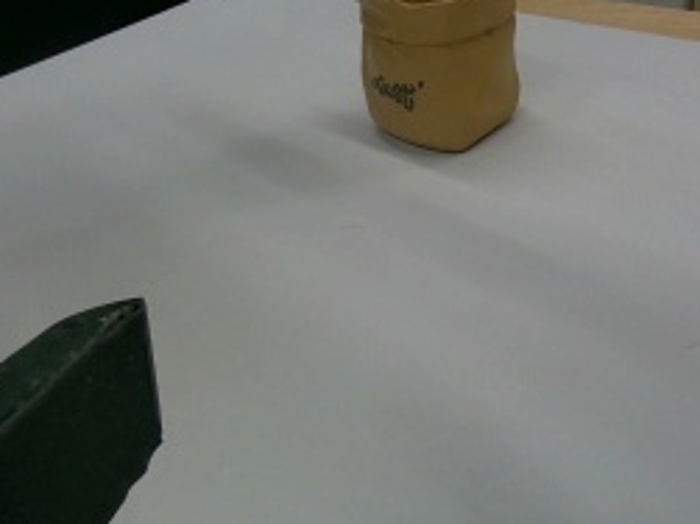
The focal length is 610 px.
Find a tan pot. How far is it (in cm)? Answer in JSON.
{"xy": [439, 32], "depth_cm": 27.2}
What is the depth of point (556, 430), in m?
0.185
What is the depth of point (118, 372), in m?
0.080
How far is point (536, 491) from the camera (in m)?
0.171
